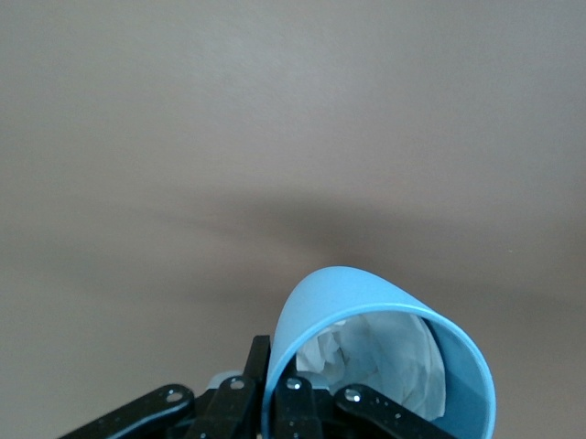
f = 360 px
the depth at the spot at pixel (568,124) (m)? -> 0.259 m
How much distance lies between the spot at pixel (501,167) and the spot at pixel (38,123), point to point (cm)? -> 34.9 cm
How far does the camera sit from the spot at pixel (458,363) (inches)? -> 5.9 in
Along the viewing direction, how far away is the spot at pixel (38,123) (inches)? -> 10.3 in
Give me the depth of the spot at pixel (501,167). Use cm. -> 26.7 cm
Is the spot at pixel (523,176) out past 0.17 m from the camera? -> Yes
